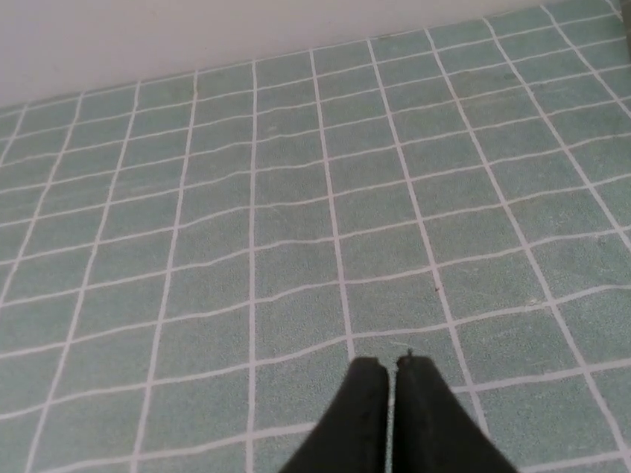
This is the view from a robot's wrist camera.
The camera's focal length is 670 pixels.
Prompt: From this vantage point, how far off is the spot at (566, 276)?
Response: Approx. 0.308 m

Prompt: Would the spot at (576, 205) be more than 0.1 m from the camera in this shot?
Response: Yep

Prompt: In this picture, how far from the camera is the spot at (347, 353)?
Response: Approx. 0.301 m

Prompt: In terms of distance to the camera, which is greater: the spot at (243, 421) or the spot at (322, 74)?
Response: The spot at (322, 74)

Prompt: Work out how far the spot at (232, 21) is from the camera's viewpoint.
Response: Approx. 0.538 m

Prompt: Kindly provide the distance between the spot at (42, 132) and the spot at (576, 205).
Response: Approx. 0.392 m

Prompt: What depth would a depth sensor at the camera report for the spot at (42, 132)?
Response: Approx. 0.528 m

